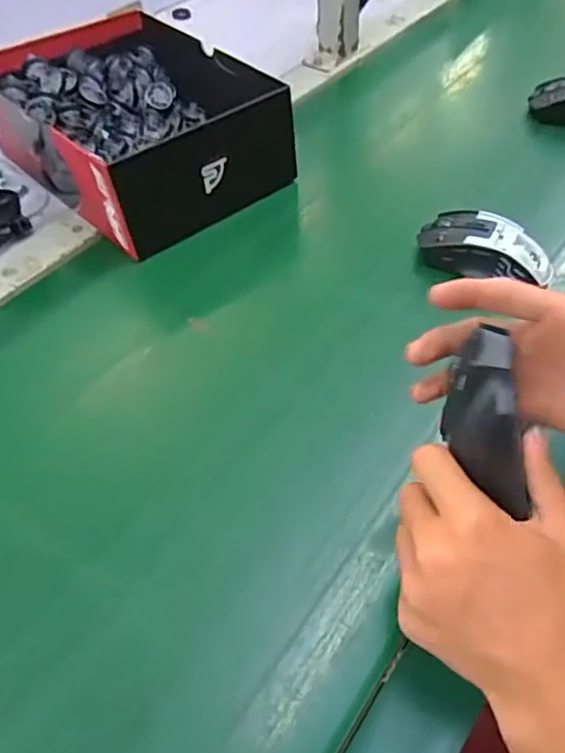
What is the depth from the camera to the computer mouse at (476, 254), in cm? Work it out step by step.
Opposite edges: (416, 247), (551, 263)
Physical span across the line of sight: about 11.7 cm
Span in the image = sqrt((551 - 416)^2 + (263 - 247)^2) = 136 px
Focal length: about 610 px
Depth = focal length * physical span / span in the image = 610 * 11.7 / 136 = 52.5 cm
